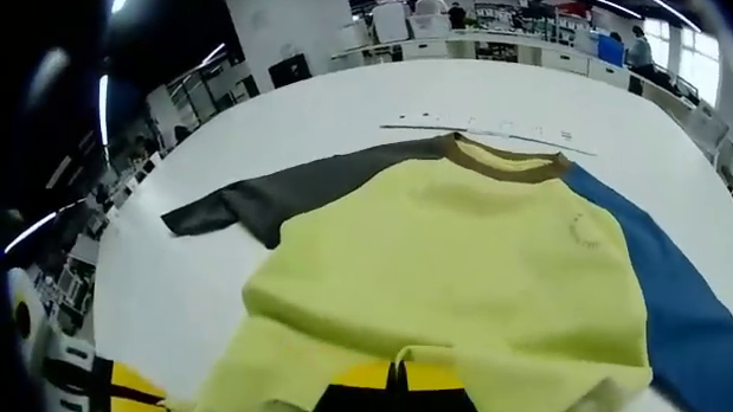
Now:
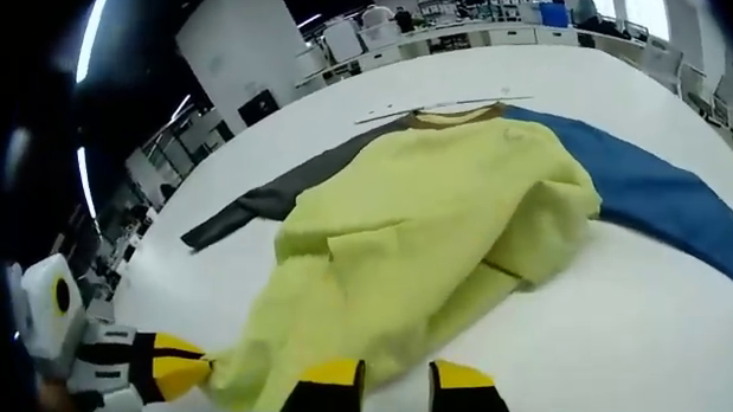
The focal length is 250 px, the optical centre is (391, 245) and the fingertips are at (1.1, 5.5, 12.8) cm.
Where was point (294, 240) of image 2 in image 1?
[266, 301]
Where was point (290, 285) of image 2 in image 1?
[258, 355]
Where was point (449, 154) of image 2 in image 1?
[489, 221]
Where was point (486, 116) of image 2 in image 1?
[542, 172]
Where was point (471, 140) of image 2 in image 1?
[522, 209]
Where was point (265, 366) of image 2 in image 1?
out of view
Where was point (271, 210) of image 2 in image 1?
[253, 220]
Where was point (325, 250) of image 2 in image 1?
[302, 325]
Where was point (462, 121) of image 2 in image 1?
[512, 169]
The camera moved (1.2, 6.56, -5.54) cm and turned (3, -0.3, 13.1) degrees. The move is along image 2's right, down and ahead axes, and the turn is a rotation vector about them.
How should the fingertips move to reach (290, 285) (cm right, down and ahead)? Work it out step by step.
In image 1: (258, 355)
Lens distortion: too large to triangulate
Depth ~ 19.3 cm
Right of the camera ~ -8.3 cm
Down from the camera ~ 3.3 cm
Offset = (right, down, depth) - fingertips = (-8.3, 3.3, 19.3) - (1.1, 5.5, 12.8) = (-9.4, -2.2, 6.5) cm
Between the fingers? no
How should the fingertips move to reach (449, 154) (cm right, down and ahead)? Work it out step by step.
In image 1: (489, 221)
Lens distortion: too large to triangulate
Depth ~ 22.6 cm
Right of the camera ~ 5.6 cm
Down from the camera ~ -8.9 cm
Offset = (right, down, depth) - fingertips = (5.6, -8.9, 22.6) - (1.1, 5.5, 12.8) = (4.5, -14.4, 9.8) cm
Between the fingers? no
